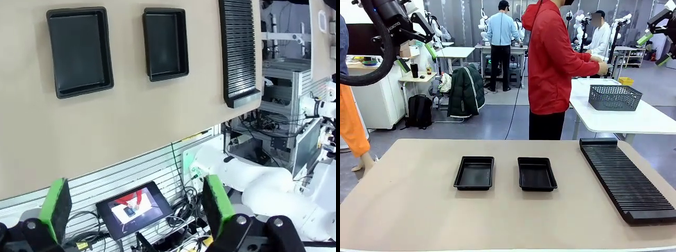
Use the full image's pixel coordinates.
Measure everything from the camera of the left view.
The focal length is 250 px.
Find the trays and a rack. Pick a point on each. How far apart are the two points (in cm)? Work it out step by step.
Trays: pixel (79, 52), depth ≈ 55.6 cm
Rack: pixel (239, 36), depth ≈ 81.7 cm
Difference across the image ≈ 51.4 cm
Depth difference = 81.7 - 55.6 = 26.1 cm
Distance = √(difference across the image² + depth difference²) = √(51.4² + 26.1²) = 57.6 cm
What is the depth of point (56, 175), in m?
0.583
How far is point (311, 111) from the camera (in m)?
1.503
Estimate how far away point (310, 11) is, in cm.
126.4
